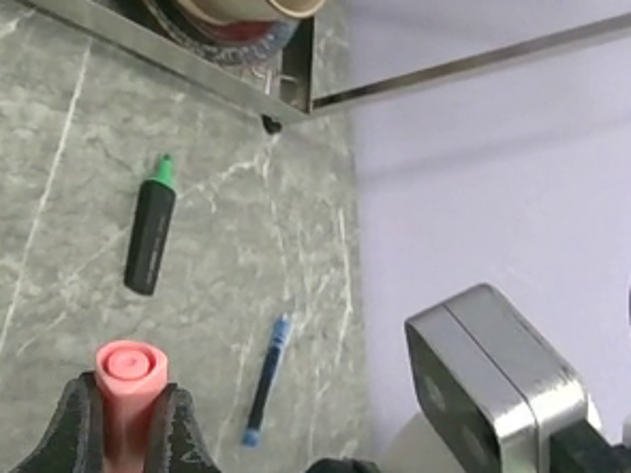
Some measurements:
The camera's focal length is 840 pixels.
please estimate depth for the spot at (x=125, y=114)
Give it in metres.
Maybe 0.551 m.
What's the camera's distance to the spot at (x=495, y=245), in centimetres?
Somewhere near 85.1 cm.
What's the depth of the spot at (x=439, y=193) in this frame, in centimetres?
Approximately 88.3 cm.
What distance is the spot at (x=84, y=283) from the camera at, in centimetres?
Close to 49.4 cm.
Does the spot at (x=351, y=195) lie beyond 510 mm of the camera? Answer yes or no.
Yes
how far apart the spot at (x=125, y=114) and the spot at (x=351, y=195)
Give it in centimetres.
Somewhere around 34.9 cm.
